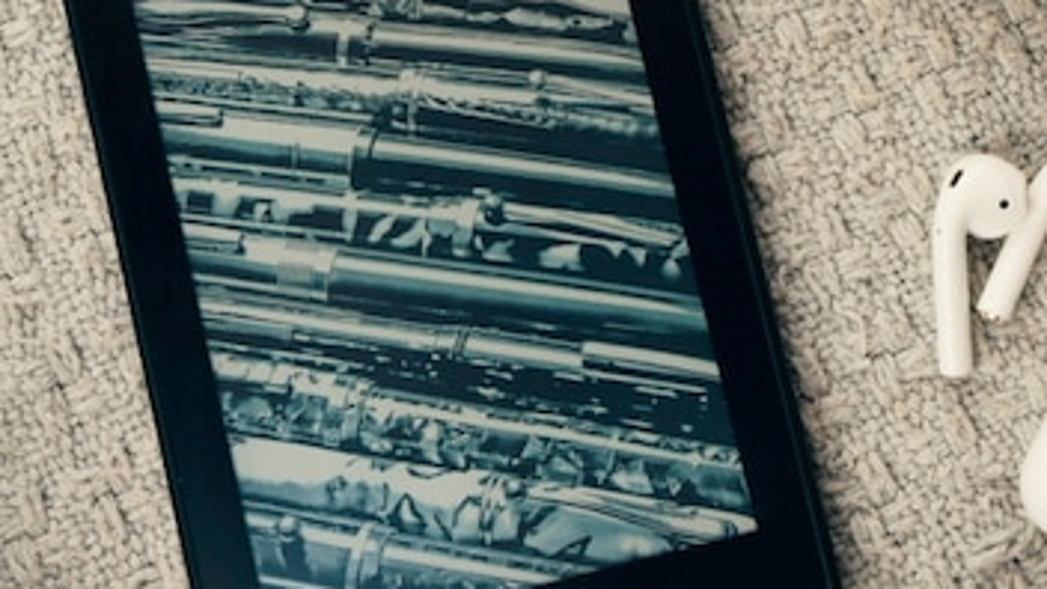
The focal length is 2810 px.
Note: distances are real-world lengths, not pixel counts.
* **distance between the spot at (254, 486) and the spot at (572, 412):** 60 millimetres
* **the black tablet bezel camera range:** 520 millimetres
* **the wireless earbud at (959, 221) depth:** 518 millimetres
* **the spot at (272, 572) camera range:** 517 millimetres
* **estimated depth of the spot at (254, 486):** 518 millimetres
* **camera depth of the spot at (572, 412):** 518 millimetres
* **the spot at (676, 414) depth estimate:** 517 millimetres
